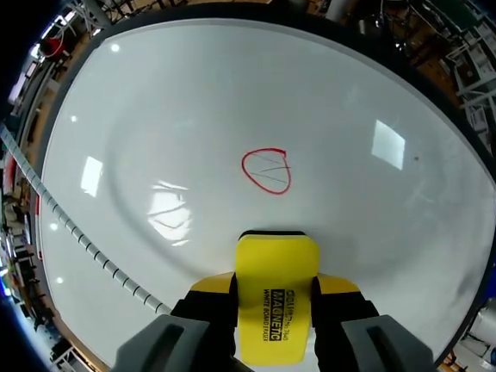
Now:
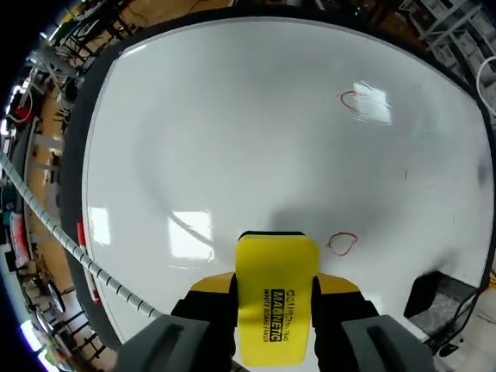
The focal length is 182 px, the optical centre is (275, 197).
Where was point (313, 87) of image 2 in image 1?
[206, 135]
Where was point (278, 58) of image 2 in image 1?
[188, 84]
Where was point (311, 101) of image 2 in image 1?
[191, 158]
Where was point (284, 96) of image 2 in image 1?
[164, 146]
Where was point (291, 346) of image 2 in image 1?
moved
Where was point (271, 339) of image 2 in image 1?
moved
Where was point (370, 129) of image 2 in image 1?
[271, 223]
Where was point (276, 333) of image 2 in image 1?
moved
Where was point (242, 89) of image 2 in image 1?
[133, 127]
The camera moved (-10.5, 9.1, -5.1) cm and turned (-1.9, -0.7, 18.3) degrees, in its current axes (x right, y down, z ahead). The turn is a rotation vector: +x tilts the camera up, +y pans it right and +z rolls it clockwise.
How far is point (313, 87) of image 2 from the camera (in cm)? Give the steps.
Match in image 1: (206, 135)
Lens distortion: too large to triangulate
Estimated depth: about 17.4 cm
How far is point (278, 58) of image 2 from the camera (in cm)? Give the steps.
Match in image 1: (188, 84)
Lens distortion: too large to triangulate
Estimated depth: about 17.1 cm
